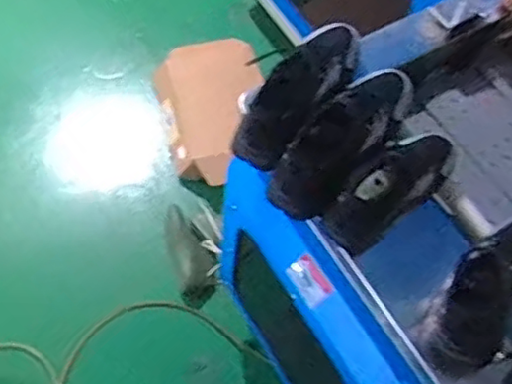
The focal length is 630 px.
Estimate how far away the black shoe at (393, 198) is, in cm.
86.6
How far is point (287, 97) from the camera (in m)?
0.885
